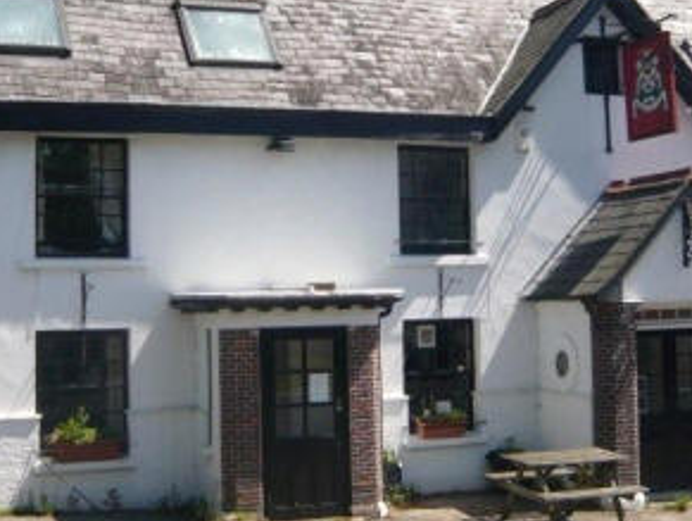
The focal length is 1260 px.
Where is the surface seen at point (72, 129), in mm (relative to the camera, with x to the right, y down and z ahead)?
(-3446, -1649, 15899)

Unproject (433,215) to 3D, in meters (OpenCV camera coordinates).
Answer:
(1.26, -0.65, 18.09)

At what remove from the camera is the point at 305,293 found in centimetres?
1576

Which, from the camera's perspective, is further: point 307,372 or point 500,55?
point 500,55

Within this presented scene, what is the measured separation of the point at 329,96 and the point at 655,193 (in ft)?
15.6

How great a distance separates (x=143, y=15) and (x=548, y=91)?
6010mm

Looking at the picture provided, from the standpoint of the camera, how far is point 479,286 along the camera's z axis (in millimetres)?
18032

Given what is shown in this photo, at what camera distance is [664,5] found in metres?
21.8

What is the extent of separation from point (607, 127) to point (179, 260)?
687 cm

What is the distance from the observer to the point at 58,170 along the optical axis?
16.2 metres

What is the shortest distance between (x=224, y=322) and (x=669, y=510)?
634cm

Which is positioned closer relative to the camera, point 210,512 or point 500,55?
point 210,512

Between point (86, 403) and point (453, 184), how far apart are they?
19.7 feet

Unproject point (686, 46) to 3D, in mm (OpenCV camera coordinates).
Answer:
(5574, -3504, 20487)

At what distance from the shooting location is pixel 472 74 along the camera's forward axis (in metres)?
18.8

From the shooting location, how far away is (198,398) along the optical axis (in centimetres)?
1640

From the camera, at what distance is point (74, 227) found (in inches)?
641

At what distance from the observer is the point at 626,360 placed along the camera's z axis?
16.7m

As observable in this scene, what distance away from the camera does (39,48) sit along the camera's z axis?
1639 centimetres

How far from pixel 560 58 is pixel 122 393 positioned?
25.9ft
